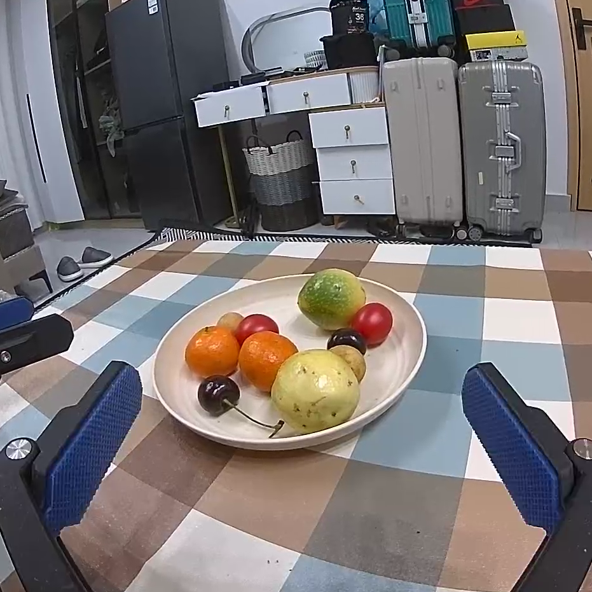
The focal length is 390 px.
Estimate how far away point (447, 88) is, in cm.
152.4
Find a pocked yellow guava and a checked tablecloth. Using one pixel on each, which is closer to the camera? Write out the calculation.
Pocked yellow guava: at (316, 390), depth ~ 22.0 cm
Checked tablecloth: at (571, 326), depth ~ 29.6 cm
Comparison: 22.0 < 29.6
Closer to the camera: pocked yellow guava
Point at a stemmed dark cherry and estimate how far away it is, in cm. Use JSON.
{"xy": [218, 395], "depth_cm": 26.5}
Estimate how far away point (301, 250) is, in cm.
56.0
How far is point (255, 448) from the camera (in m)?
0.217
